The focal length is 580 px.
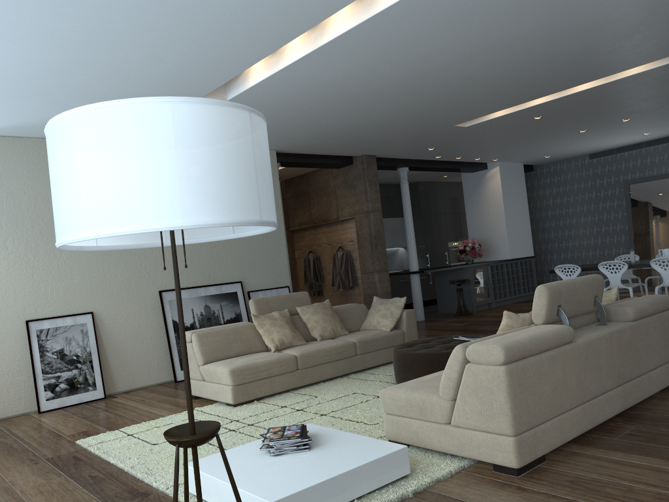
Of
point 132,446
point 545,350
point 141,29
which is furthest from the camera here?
point 132,446

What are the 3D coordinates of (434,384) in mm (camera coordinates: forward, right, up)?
(3694, 639, -848)

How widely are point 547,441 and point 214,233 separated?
2.21 m

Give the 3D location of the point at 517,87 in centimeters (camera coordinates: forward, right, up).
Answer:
(659, 208, 186)

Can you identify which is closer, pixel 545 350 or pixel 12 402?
pixel 545 350

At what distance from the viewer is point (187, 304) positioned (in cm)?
739

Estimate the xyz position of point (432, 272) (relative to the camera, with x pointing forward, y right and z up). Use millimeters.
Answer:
(13935, 2349, -526)

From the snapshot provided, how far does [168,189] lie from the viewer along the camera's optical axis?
1.58 m

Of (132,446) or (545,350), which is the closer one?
(545,350)

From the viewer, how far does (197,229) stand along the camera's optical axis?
2260mm

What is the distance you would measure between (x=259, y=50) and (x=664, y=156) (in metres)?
9.79

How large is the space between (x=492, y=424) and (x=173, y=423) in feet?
9.52

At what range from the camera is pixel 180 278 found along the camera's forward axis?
7.42m

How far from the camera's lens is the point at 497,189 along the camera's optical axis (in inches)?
482

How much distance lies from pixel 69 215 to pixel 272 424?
328 centimetres

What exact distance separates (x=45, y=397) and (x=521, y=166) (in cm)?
1032

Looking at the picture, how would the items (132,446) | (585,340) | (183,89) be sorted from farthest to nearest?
1. (183,89)
2. (132,446)
3. (585,340)

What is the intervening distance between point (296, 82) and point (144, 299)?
3325 mm

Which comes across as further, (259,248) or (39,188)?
(259,248)

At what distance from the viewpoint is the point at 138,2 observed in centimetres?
365

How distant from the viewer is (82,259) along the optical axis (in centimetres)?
667

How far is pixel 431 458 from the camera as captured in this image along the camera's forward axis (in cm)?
342

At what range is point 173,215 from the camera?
1.58m
